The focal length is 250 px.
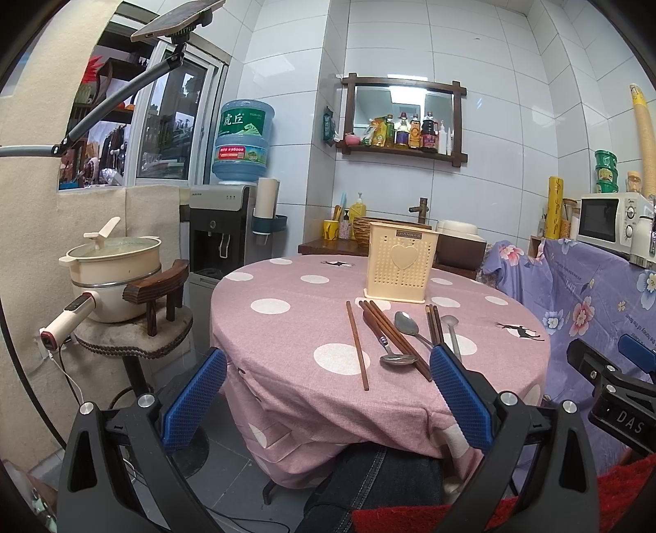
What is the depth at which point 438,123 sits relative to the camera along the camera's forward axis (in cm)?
111.8

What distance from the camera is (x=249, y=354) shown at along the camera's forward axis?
0.932ft

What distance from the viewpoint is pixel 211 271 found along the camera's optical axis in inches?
42.97

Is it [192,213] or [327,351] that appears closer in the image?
[327,351]

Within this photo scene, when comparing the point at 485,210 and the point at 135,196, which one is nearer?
the point at 135,196

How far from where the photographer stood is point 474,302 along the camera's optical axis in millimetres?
538

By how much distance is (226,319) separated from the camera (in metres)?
0.365

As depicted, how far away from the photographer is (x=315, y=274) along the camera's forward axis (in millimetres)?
660

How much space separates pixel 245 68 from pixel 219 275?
122.4cm

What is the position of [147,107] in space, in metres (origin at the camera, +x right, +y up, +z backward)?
(-0.791, 0.736, -0.695)

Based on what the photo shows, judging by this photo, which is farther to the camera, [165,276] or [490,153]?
[490,153]

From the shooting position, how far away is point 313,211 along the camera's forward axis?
123.8 cm

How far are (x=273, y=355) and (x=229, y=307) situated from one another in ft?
0.527

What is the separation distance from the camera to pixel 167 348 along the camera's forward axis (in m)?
0.474

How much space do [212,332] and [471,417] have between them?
1.219 feet

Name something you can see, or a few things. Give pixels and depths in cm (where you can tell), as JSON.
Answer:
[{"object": "round pink polka-dot table", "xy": [287, 328], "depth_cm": 36.1}, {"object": "cream perforated utensil holder", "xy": [400, 267], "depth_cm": 49.3}, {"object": "cream pot", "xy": [111, 263]}, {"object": "water dispenser", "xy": [230, 230]}]

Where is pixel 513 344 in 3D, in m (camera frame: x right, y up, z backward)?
(0.319, -0.119, -0.336)

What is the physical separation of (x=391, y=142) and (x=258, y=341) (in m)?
1.327
